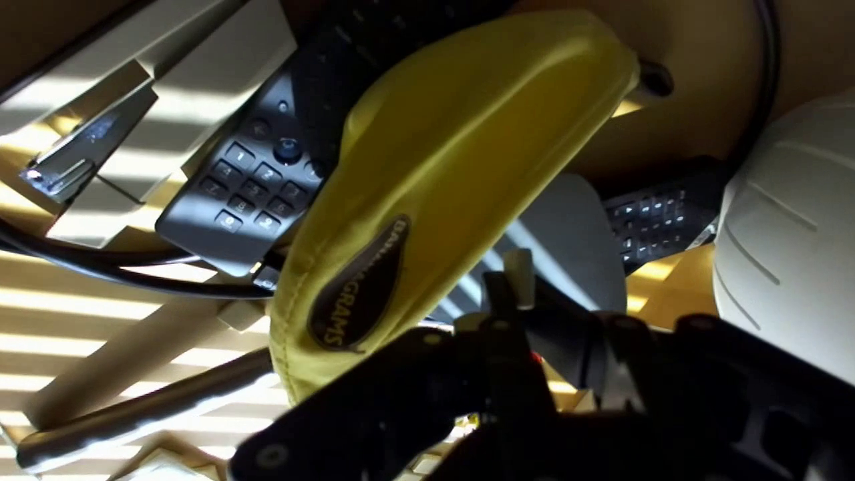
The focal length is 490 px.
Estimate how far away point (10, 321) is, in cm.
24.3
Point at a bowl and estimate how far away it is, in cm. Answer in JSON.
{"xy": [794, 220], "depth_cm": 22.5}
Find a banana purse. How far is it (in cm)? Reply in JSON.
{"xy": [460, 167], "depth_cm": 18.2}
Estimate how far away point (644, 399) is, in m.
0.091
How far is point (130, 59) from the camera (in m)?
0.165
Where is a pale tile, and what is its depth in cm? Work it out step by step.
Pixel: (520, 272)
Edge pixels: (515, 248), (525, 309)
Span in the image = sqrt((525 - 515)^2 + (309 - 248)^2) = 62 px
True span: about 2.1 cm
Distance = focal length * true span / span in the image = 490 * 2.1 / 62 = 16.6 cm
